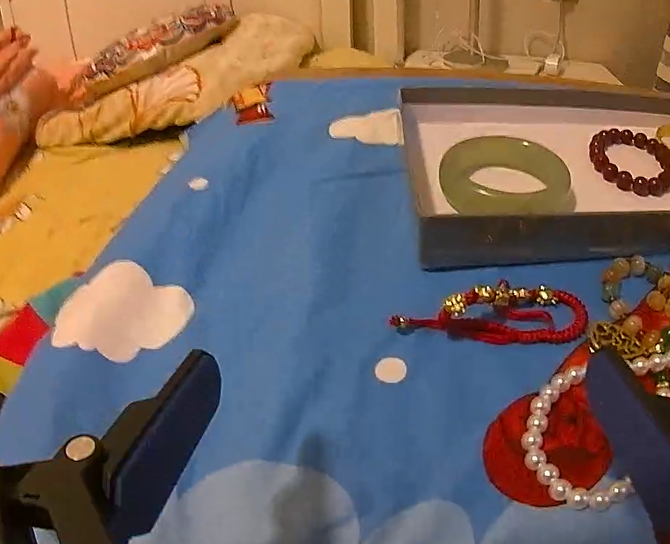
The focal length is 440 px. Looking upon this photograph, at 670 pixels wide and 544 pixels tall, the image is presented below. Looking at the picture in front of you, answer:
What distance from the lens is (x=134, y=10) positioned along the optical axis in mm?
1043

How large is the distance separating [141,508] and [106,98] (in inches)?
36.62

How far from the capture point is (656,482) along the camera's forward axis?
61 millimetres

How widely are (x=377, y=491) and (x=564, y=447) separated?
0.224 ft

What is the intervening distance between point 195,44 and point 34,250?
1.704ft

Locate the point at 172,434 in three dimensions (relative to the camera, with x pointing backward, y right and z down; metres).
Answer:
(-0.088, -0.036, 0.036)

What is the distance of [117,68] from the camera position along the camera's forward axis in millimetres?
763

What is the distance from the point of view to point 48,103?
0.87 meters

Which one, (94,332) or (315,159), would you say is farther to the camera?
(315,159)

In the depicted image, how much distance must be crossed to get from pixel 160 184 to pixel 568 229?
0.845 feet

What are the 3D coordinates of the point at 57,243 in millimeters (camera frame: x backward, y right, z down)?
(-544, -398, -30)

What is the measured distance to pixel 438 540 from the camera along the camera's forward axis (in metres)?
0.12

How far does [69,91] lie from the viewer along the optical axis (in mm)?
941

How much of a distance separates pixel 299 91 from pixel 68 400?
0.33m

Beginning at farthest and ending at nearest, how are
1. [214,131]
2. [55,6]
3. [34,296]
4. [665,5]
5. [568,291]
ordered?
[55,6], [665,5], [34,296], [214,131], [568,291]

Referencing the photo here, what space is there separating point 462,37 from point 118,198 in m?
0.87

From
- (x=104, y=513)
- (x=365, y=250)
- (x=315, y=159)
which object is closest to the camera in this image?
(x=104, y=513)

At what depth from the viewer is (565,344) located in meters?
0.17

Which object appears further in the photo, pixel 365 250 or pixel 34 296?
pixel 34 296

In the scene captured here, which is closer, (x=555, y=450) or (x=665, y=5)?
(x=555, y=450)

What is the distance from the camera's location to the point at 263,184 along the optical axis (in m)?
0.28

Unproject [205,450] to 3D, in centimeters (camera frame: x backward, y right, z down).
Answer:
(-15.2, -5.0, 6.7)

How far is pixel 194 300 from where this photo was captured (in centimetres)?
21.0
